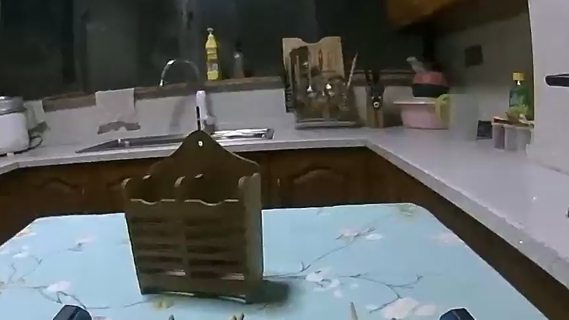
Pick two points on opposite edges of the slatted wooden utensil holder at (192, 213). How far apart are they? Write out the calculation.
Actual size ≈ 18.8 cm
Edge pixels: (190, 135), (195, 293)
Size in the image = sqrt((195 - 190)^2 + (293 - 135)^2) = 158 px
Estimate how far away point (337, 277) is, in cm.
48.8
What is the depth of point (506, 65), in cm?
129.6
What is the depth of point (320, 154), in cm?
146.6
